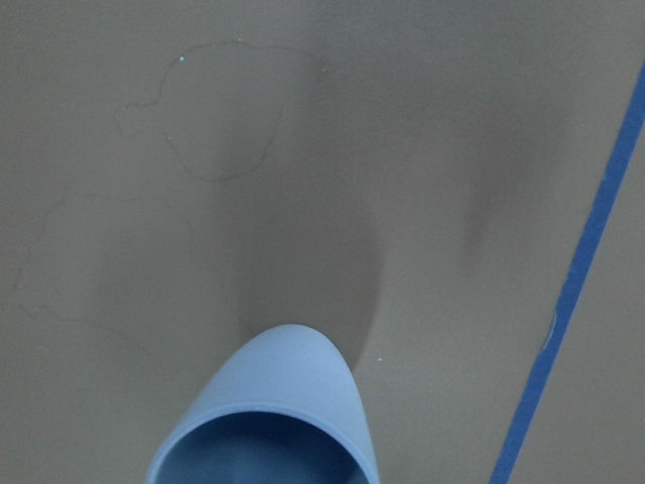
How far does the camera sit from the point at x=87, y=26? In centimetres, please.
around 23cm
At what distance from the camera does the point at x=215, y=310 appear? In centimetres, please.
around 25cm
The point at x=163, y=168 — depth? In centimetres, please.
around 24cm
